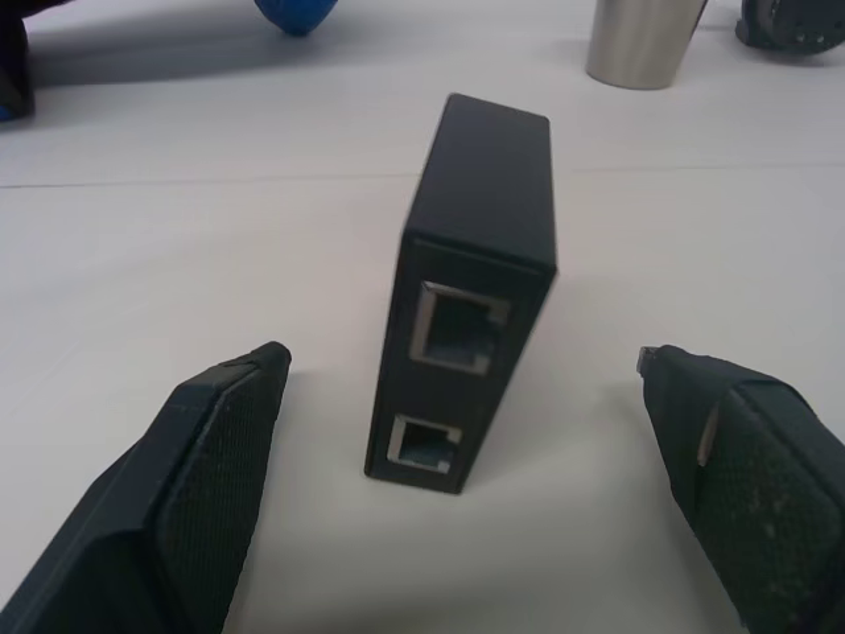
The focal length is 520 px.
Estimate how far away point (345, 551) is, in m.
0.090
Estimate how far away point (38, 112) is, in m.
0.232
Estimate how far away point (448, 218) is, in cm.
6.7
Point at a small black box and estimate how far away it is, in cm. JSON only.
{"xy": [464, 299], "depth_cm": 6.9}
